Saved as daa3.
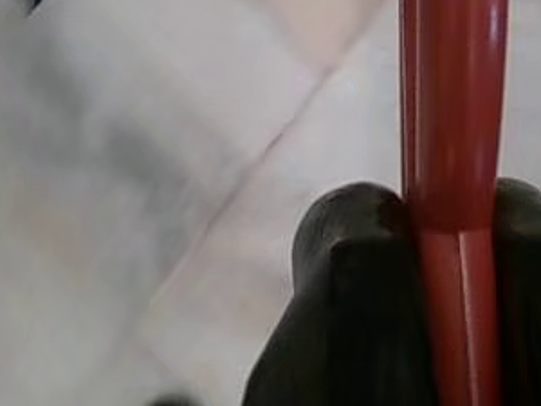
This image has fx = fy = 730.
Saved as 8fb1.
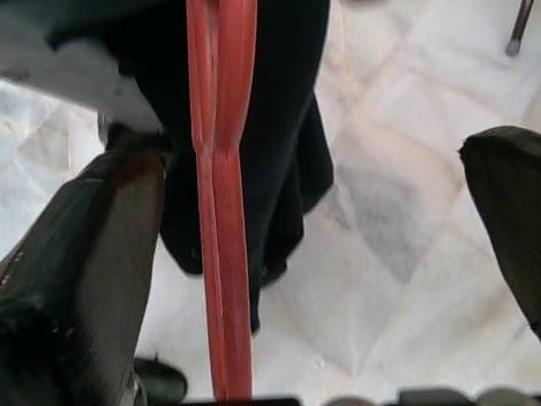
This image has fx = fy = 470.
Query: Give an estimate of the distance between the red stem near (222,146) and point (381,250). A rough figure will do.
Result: 74cm
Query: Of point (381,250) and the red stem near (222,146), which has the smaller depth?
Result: The red stem near (222,146)
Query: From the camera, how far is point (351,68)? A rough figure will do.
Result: 99cm
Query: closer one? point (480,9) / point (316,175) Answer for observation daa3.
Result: Point (480,9)
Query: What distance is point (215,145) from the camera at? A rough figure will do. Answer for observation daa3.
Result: 69cm
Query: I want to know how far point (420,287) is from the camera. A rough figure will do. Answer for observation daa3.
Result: 7cm
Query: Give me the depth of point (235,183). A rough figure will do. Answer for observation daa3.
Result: 68cm
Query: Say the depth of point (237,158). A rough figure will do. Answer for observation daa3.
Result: 68cm
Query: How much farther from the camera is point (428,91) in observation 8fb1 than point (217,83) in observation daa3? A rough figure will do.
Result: 27cm
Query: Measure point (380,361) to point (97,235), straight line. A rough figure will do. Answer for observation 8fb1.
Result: 76cm
